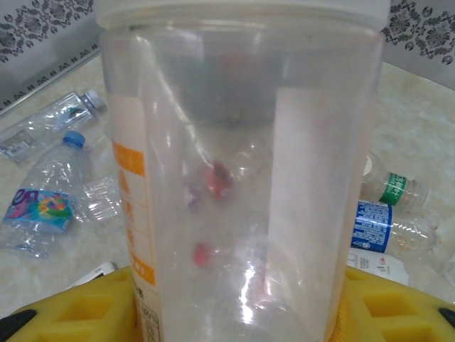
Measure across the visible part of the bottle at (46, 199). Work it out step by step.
Actual size ≈ 19.1 cm
Opposite edges: (21, 249), (81, 134)
Size in the image = √((81 - 21)² + (249 - 134)²) = 130 px
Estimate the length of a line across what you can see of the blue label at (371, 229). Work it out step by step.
Actual size ≈ 5.2 cm
Opposite edges: (368, 249), (376, 204)
Size in the image = √((376 - 368)² + (249 - 204)²) = 46 px
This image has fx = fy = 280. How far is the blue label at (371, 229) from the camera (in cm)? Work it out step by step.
Depth = focal length · actual size / size in the image = 280 · 5.2 / 46 = 31.7 cm
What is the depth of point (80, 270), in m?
0.374
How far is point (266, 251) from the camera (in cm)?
6.7
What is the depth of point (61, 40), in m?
0.637
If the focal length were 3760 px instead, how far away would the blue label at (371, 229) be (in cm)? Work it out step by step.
Depth = focal length · actual size / size in the image = 3760 · 5.2 / 46 = 425.0 cm
